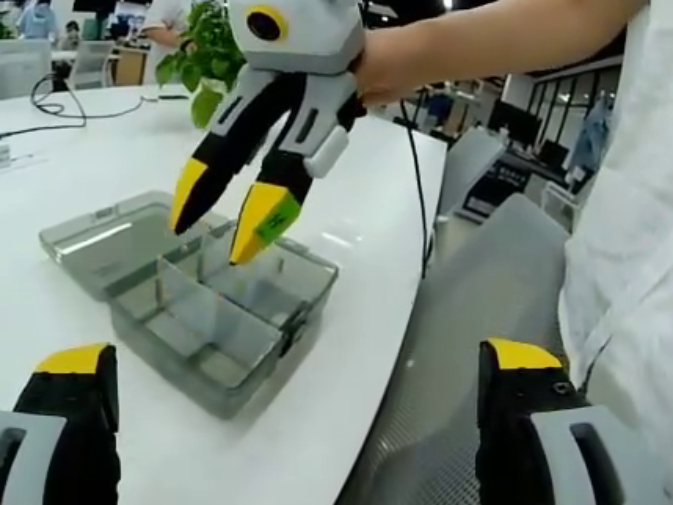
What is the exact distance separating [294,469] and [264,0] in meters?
0.280

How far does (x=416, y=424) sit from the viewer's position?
221 millimetres

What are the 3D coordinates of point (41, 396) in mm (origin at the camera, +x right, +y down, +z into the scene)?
(-73, 42, 54)

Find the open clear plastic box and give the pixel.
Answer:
[196, 301]

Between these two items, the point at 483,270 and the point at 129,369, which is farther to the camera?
the point at 483,270

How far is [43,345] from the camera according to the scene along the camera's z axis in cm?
16.5

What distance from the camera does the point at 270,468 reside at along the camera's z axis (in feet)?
0.566

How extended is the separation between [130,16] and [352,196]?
536.0cm

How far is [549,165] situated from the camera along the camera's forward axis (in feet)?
8.848

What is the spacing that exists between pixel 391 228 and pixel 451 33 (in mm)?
340

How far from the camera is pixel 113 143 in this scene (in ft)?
1.629

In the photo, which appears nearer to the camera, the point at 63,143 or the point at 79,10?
the point at 63,143

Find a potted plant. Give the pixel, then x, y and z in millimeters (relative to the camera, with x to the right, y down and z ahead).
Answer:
(196,61), at (-293, -403, 574)

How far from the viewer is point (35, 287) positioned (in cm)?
19.9

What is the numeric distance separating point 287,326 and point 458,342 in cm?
14.8

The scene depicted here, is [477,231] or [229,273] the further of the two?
[477,231]

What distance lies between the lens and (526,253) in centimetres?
26.9

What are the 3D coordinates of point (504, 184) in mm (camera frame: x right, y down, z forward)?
(1547, -560, 2700)

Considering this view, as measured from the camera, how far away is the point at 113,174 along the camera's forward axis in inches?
15.94
